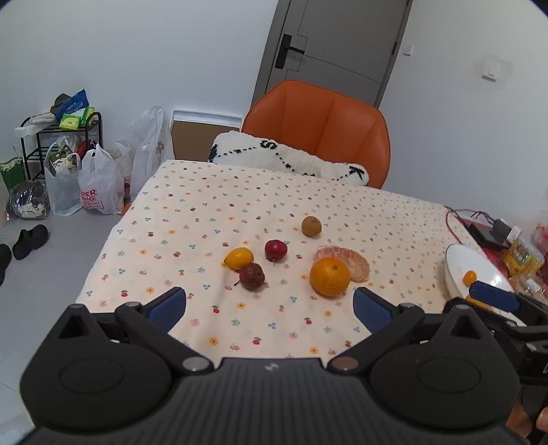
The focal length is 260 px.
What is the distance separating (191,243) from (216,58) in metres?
1.44

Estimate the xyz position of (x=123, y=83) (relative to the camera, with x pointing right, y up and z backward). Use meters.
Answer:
(-0.913, 0.904, -1.200)

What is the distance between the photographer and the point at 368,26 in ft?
3.90

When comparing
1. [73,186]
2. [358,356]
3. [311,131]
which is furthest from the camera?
[73,186]

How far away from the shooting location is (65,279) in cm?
88.4

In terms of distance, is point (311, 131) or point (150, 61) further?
point (150, 61)

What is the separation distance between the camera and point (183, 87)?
52.14 inches

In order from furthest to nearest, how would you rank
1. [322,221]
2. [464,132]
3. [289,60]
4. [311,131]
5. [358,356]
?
1. [289,60]
2. [464,132]
3. [311,131]
4. [322,221]
5. [358,356]

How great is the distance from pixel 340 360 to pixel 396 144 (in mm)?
1662

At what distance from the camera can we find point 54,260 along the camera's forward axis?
926 mm

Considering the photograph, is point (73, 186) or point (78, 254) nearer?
point (78, 254)

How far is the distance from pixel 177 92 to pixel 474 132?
65.03 inches

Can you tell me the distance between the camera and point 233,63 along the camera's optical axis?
1288 mm

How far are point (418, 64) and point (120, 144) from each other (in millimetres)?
1892

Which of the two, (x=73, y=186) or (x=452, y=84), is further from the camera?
(x=73, y=186)

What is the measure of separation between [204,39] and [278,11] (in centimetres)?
46.7

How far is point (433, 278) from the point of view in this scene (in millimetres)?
330

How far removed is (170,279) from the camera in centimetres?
22.9

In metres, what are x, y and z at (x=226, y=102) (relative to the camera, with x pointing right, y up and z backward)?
(-0.273, 0.790, -1.448)

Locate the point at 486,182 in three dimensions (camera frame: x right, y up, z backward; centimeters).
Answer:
(94.6, 20.2, -80.2)

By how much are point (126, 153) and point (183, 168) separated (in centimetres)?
115.8

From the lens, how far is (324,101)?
75.5 centimetres

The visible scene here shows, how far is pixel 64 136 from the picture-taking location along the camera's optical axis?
43.81 inches
